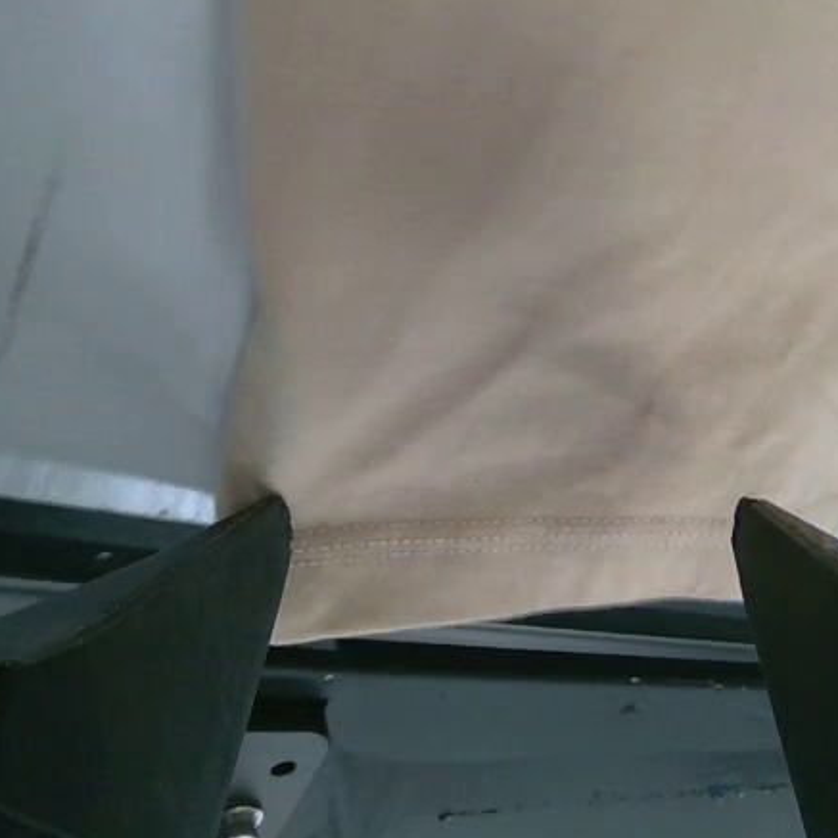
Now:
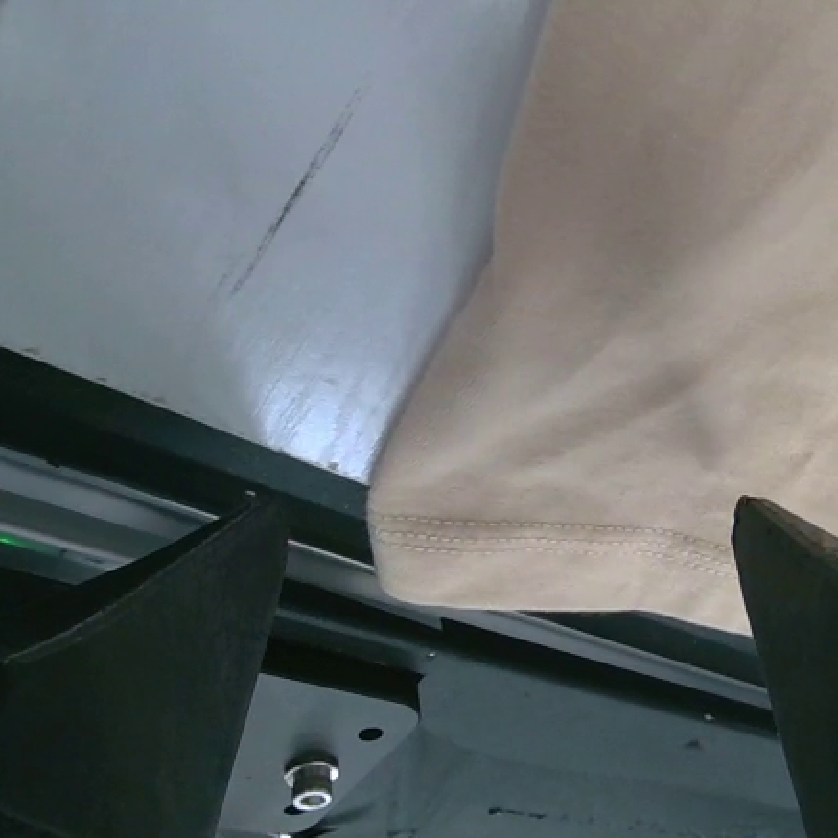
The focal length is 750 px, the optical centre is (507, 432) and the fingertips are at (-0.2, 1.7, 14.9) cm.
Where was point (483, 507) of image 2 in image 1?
[332, 514]
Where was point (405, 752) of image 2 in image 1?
[332, 778]
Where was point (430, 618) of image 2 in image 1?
[322, 643]
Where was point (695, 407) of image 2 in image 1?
[520, 383]
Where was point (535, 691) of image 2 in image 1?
[450, 691]
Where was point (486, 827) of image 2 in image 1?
[440, 834]
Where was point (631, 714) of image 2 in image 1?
[554, 693]
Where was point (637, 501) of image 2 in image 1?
[494, 488]
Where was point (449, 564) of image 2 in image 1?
[313, 580]
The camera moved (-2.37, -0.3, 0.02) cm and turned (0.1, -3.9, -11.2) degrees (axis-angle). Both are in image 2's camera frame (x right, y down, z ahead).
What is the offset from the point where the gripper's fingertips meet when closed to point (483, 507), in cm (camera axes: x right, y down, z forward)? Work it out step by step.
Match in image 1: (332, 514)
Lens distortion: small
Without the rotation = (332, 514) rotated by (-0.1, 3.9, 11.2) degrees = (372, 484)
Shift in x = 372 - 483 = -111 px
Pixels from centre = 372 - 507 = -135 px
Depth = (focal length * move right - pixels from centre * move ahead) / shift = (750 * (-2.37) - (-135) * 0.02) / (-111) = (-1777.5 - (-2.7)) / (-111) = -1774.8 / (-111) = 16.0 cm
Right of the camera = (x - centre x) * depth / focal length = (483 - 507) * 16.0 / 750 = -0.5 cm
Down from the camera = (y - centre y) * depth / focal length = (507 - 432) * 16.0 / 750 = 1.6 cm
From the fingertips = (right, down, depth) - fingertips = (-0.5, 1.6, 16.0) - (-0.2, 1.7, 14.9) = (-0.3, -0.1, 1.1) cm
Would closing now pinch that exact spot? maybe
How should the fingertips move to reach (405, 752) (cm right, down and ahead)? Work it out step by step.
Match in image 1: (332, 778)
Lens distortion: small
Without the rotation = (332, 778) rotated by (-0.1, 3.9, 11.2) degrees = (322, 739)
Shift in x = 322 - 405 = -83 px
Pixels from centre = 322 - 507 = -185 px
Depth = (focal length * move right - pixels from centre * move ahead) / shift = (750 * (-2.37) - (-185) * 0.02) / (-83) = (-1777.5 - (-3.7)) / (-83) = -1773.8 / (-83) = 21.4 cm
Right of the camera = (x - centre x) * depth / focal length = (405 - 507) * 21.4 / 750 = -2.9 cm
Down from the camera = (y - centre y) * depth / focal length = (752 - 432) * 21.4 / 750 = 9.1 cm
From the fingertips = (right, down, depth) - fingertips = (-2.9, 9.1, 21.4) - (-0.2, 1.7, 14.9) = (-2.7, 7.4, 6.5) cm
Would closing now pinch that exact spot? no
